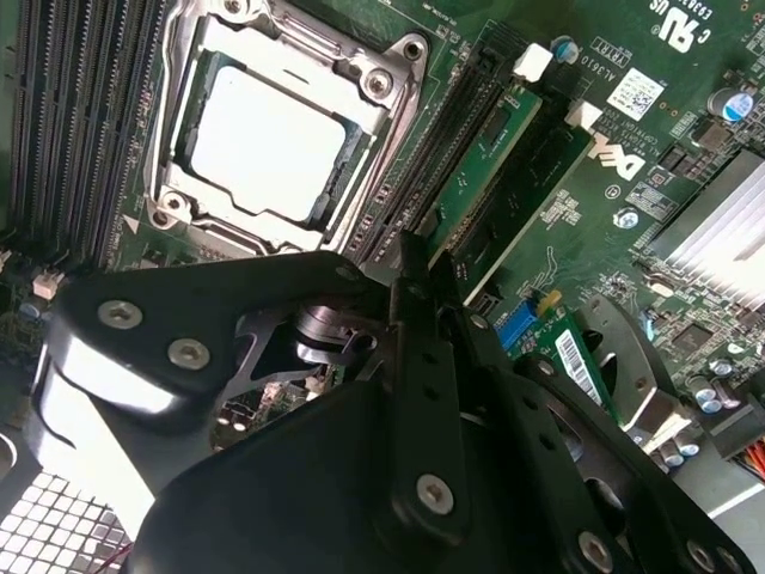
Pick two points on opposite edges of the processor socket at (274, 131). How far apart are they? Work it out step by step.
Real size ≈ 7.8 cm
Edges: (161, 105), (392, 158)
Apparent size = √((392 − 161)² + (158 − 105)²) = 237 px
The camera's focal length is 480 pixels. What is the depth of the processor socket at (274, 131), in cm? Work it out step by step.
Depth = focal length × real size ÷ apparent size = 480 × 7.8 ÷ 237 = 15.8 cm
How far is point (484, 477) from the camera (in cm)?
8.1
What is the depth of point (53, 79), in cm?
15.3
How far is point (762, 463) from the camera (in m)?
0.192
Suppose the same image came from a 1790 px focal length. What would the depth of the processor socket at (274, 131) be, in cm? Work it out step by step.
Depth = focal length × real size ÷ apparent size = 1790 × 7.8 ÷ 237 = 58.9 cm
